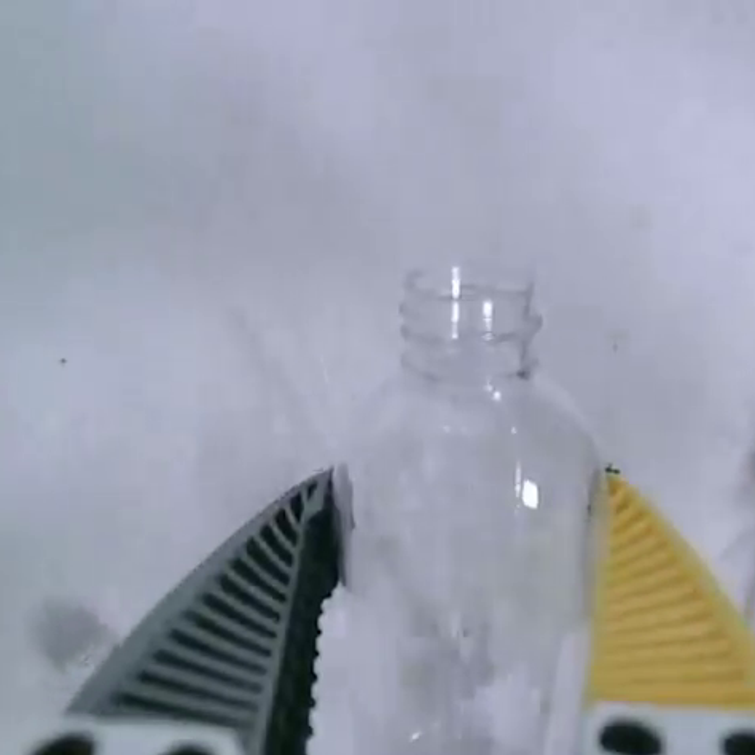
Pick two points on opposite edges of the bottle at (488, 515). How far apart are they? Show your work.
Actual span ≈ 3.7 cm
Edges: (351, 513), (589, 517)
Span in the image = √((589 - 351)² + (517 - 513)²) = 238 px
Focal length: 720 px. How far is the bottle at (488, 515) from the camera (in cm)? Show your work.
Depth = focal length × actual span / span in the image = 720 × 3.7 / 238 = 11.2 cm
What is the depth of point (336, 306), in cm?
18.4
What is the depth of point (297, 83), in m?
0.185
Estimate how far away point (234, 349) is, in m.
0.180
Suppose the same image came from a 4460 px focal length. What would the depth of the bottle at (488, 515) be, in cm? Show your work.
Depth = focal length × actual span / span in the image = 4460 × 3.7 / 238 = 69.3 cm
